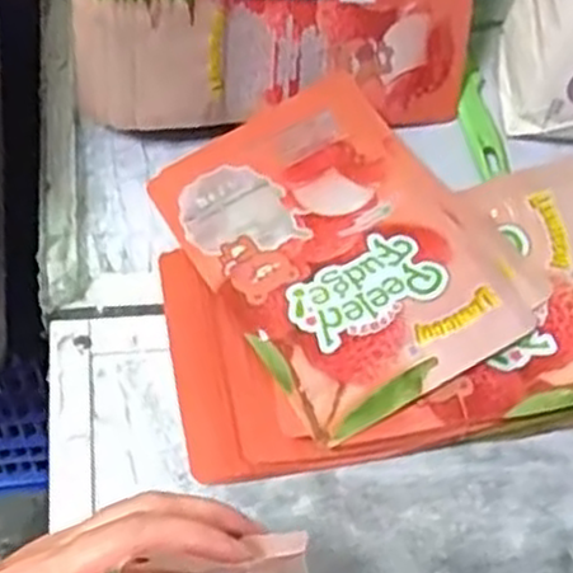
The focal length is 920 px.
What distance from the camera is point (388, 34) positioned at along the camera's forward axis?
25.94 inches

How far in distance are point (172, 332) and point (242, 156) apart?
13.4 centimetres

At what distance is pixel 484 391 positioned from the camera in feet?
1.825

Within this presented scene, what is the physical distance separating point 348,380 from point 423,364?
0.153 feet

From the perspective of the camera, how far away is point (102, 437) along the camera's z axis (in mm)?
557

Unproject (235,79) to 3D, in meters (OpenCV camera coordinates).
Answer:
(-0.036, -0.143, 0.649)

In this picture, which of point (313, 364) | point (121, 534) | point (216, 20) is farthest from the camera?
point (216, 20)

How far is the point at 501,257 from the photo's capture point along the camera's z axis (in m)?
0.592

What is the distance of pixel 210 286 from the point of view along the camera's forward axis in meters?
0.581

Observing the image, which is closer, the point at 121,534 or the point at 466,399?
the point at 121,534

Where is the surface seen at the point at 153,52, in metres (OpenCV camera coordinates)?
(-0.088, -0.153, 0.612)

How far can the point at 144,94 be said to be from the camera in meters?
0.626

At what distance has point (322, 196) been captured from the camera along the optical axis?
24.56 inches

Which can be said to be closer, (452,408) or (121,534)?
(121,534)

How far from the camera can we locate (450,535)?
546 millimetres

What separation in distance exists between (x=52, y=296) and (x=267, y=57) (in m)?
0.222

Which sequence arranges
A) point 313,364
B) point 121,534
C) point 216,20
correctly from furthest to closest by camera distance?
point 216,20 > point 313,364 > point 121,534

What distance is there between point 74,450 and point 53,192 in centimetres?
19.2

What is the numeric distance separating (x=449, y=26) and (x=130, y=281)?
0.936 feet

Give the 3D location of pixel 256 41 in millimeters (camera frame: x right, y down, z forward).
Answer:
(-22, -168, 645)

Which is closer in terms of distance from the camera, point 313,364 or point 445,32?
point 313,364

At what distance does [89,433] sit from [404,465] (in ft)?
0.637

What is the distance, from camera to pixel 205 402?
0.563 m
